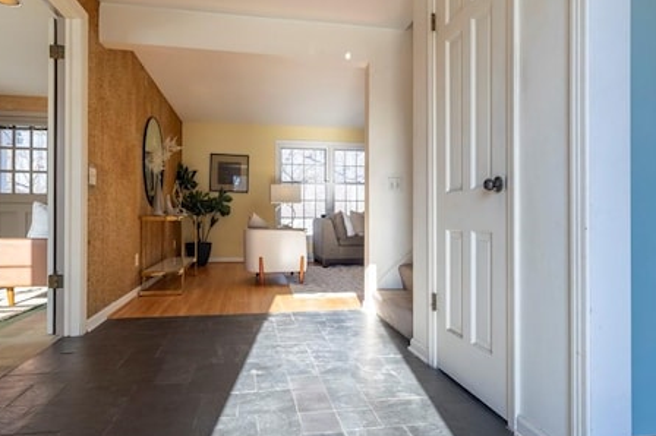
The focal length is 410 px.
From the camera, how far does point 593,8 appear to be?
3.93 ft

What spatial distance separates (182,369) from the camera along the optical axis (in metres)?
2.01

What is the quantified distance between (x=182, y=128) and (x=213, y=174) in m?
0.91

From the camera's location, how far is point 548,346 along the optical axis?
129 centimetres

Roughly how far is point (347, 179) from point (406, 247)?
4.45m

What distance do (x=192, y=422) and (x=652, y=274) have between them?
1.60 metres

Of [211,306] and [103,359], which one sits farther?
[211,306]

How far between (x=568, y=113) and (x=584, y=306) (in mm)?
544

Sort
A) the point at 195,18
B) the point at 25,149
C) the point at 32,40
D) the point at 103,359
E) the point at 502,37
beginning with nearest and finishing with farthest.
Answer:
the point at 502,37 < the point at 103,359 < the point at 195,18 < the point at 32,40 < the point at 25,149

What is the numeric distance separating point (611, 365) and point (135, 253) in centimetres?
391

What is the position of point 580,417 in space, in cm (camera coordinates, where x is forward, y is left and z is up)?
(114, -70, -56)

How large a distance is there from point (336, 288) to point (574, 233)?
11.0 feet

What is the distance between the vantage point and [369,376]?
196cm

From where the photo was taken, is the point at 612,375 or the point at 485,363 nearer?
the point at 612,375

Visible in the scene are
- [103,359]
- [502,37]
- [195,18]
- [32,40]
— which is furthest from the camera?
[32,40]

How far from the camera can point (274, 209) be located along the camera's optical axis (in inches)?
293

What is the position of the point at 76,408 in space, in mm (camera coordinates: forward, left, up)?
(1538, 1003, -762)

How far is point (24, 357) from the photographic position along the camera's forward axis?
83.6 inches

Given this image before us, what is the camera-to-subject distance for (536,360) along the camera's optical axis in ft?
4.40

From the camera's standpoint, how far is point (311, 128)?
298 inches

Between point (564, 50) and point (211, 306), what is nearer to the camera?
point (564, 50)

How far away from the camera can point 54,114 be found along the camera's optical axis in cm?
258

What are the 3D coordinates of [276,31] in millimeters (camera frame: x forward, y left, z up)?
(3384, 426, 1471)
